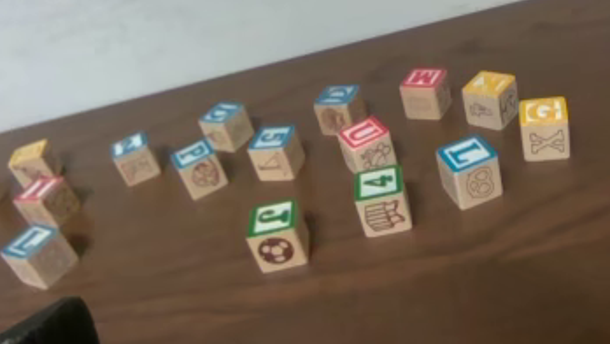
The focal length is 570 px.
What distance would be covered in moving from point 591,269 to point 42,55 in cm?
57.6

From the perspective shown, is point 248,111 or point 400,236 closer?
point 400,236

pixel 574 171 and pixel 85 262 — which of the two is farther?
pixel 85 262

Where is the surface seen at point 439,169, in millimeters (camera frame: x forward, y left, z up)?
(359, -87, 2)

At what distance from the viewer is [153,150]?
0.540 meters

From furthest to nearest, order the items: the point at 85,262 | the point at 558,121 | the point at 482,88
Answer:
the point at 85,262
the point at 482,88
the point at 558,121

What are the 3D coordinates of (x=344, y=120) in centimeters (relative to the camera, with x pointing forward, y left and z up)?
(44.8, -3.2, 4.1)

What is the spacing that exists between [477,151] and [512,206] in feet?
0.129

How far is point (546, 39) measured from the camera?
49.1cm

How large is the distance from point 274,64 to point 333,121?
0.191 m

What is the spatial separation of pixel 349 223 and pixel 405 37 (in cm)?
28.0

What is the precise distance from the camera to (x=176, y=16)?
599 millimetres

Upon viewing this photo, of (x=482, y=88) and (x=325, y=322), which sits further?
(x=482, y=88)

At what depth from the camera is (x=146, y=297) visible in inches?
14.91

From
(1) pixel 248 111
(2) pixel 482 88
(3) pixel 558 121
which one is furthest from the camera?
(1) pixel 248 111

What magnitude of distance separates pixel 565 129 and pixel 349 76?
0.797ft

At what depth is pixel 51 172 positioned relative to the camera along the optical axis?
538 millimetres

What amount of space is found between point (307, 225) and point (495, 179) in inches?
4.98

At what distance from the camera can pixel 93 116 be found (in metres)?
0.643

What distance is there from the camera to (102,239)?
0.447 meters

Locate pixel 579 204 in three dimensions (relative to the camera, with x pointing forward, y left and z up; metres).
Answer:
(0.323, -0.163, -0.020)

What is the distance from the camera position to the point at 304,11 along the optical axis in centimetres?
59.0

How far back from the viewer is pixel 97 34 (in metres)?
0.614
